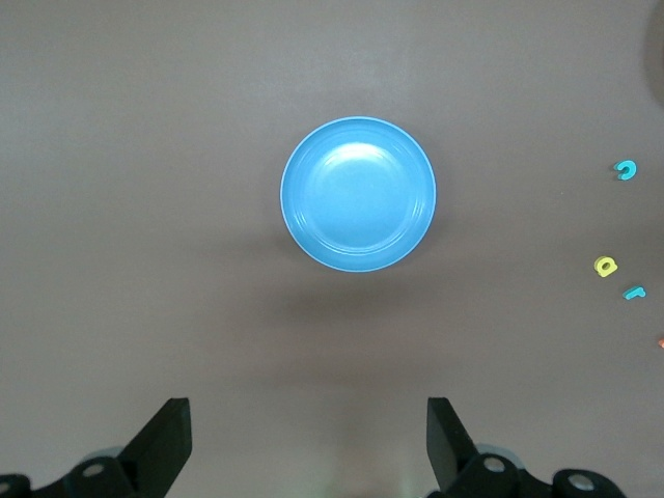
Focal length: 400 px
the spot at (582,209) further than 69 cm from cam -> No
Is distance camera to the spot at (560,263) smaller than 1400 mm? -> Yes
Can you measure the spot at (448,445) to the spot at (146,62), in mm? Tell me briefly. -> The straight-line distance between the spot at (448,445) and the spot at (146,62) is 546 mm.
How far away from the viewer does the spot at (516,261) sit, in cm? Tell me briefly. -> The camera sees the spot at (516,261) at a depth of 55.3 cm.
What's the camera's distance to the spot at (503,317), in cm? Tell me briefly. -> The distance from the camera to the spot at (503,317) is 57.4 cm.
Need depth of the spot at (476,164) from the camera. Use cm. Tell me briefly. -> The spot at (476,164) lies at roughly 52.0 cm from the camera.
